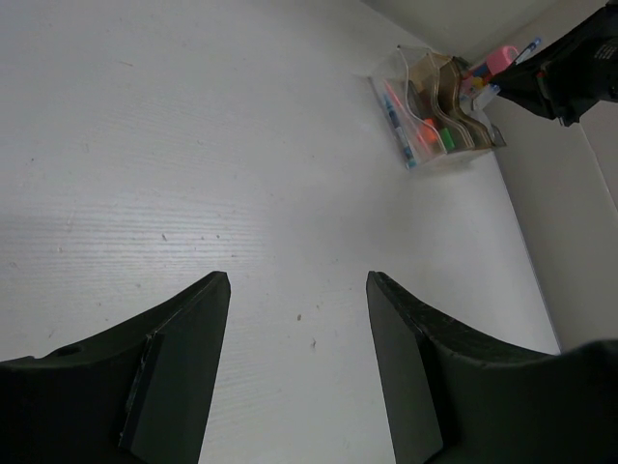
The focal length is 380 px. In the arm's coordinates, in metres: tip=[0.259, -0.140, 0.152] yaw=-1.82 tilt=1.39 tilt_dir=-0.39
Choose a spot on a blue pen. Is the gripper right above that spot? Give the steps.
Blue pen: at (410, 161)
Where the gripper would land: (170, 338)
Error right in the picture ~ 0.286 m
Error up in the picture ~ 0.271 m
Picture right, in the arm's axes = (cos(yaw), sin(yaw)) = (cos(-1.82), sin(-1.82)) = (-0.247, -0.969)
Picture up, in the arm's axes = (-sin(yaw), cos(yaw)) = (0.969, -0.247)
Move = error right * picture right + error up * picture up = 0.286 * (-0.247, -0.969) + 0.271 * (0.969, -0.247) = (0.192, -0.344) m
Target = tip + move = (0.259, -0.140) + (0.192, -0.344) = (0.451, -0.484) m
Length of the move = sqrt(0.192**2 + (-0.344)**2) = 0.394 m
Lined up (within 0.02 m)? 0.394 >= 0.02, so no
